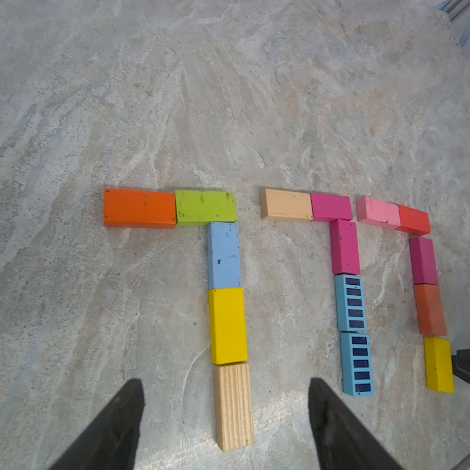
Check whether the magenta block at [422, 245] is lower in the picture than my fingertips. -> No.
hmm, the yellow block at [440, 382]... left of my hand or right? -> The answer is right.
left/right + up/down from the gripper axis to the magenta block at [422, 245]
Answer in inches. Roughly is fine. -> The gripper should go 11 in right and 3 in down.
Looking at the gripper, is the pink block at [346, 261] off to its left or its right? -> That's right.
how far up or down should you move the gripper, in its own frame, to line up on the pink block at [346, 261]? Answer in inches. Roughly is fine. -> The up/down move of the end effector in its own frame that lines it up with the pink block at [346, 261] is 3 in down.
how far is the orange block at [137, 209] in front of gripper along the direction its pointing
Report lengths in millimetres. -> Looks like 156 mm.
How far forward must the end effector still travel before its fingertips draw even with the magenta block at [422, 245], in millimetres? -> That'd be 255 mm.
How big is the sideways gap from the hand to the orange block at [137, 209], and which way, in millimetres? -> It's 79 mm left.
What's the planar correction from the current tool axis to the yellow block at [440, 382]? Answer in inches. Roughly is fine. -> The sideways and vertical offset from the gripper's axis to the yellow block at [440, 382] is 10 in right and 8 in down.
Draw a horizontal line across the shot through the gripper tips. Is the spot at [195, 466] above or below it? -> The spot at [195, 466] appears below the gripper tips in the shot.
